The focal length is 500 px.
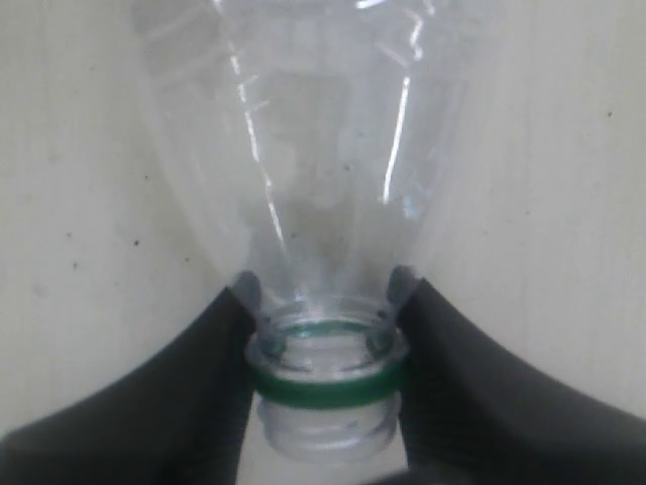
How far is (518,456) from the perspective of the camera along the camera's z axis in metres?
0.057

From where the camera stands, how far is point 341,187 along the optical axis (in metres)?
0.128

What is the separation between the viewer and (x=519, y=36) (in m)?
0.122

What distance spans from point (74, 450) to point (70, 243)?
9.1 centimetres

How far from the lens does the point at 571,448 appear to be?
0.180 feet

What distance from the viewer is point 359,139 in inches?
4.98

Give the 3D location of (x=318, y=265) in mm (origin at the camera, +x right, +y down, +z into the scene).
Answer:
(-1, 12, 131)

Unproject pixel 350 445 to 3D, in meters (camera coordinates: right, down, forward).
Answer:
(0.006, 0.047, 0.105)

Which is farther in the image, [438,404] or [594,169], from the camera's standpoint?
[594,169]

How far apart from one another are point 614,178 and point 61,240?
144 millimetres

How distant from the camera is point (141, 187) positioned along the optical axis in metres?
0.133

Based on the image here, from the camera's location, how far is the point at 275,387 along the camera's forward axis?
0.098m

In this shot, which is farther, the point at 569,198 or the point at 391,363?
the point at 569,198

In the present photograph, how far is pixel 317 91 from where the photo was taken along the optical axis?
0.410 feet

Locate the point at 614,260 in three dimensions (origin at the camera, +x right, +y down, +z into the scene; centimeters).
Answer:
(7.4, 1.0, 12.6)

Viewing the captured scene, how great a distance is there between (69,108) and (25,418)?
89 millimetres

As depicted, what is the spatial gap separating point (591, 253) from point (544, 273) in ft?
0.041

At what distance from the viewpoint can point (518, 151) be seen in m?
0.125

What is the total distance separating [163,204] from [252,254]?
0.027 metres

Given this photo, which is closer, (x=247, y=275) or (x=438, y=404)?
(x=438, y=404)

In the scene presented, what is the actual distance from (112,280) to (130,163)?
3.2 centimetres
